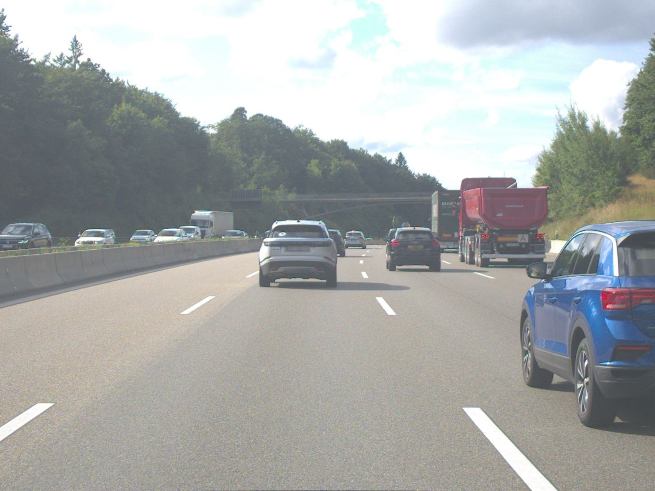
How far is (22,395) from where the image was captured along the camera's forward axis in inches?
492

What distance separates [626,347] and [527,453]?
0.97 metres

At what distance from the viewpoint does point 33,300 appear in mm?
27215

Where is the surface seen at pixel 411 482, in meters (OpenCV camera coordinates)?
(0.49, 1.38, 8.25)

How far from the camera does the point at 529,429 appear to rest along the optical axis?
10611mm

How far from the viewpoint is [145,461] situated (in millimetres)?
9005

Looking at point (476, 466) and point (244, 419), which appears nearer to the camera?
point (476, 466)

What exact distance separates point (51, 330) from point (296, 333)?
11.4 ft

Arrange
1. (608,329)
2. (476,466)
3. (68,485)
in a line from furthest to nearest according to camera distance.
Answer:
(608,329) → (476,466) → (68,485)

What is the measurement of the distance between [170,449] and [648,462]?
3184mm

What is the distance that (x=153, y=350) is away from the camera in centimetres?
1681

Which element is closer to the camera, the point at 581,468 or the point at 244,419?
the point at 581,468

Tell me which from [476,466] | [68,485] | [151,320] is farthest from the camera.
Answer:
[151,320]

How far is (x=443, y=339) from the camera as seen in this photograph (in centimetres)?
1885

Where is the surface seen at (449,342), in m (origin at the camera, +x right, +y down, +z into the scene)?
(1.57, 1.24, 18.11)

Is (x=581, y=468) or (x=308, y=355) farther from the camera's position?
(x=308, y=355)

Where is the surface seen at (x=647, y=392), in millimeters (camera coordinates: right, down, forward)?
(2002, 913, 8786)

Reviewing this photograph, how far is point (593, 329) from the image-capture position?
10427 millimetres

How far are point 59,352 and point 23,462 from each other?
7.84 meters

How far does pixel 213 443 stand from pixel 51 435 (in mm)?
1244

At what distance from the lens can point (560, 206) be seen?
50.9m

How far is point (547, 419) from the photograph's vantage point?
36.6 feet

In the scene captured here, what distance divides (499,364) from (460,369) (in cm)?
77
